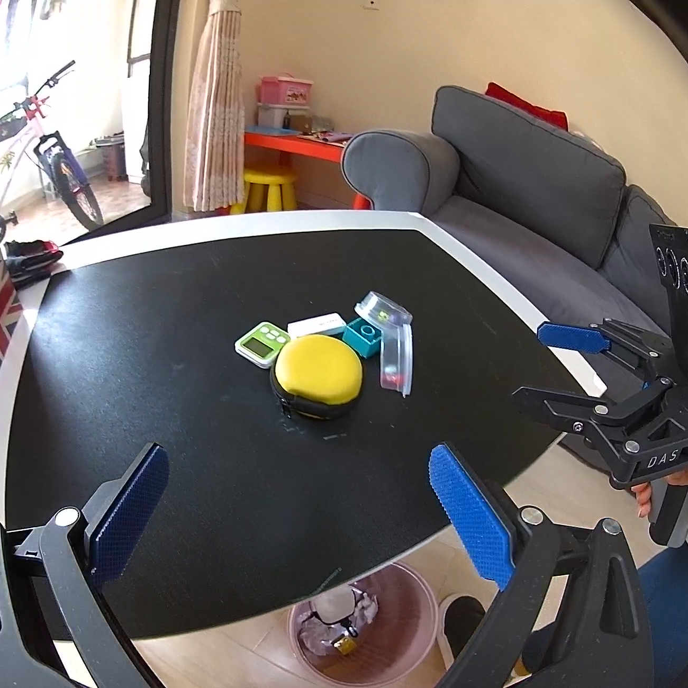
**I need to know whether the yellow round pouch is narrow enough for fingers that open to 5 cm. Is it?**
no

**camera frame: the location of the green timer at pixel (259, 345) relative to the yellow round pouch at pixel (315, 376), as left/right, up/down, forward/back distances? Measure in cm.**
left by 4.9 cm, up by 2.5 cm, forward by 4.7 cm

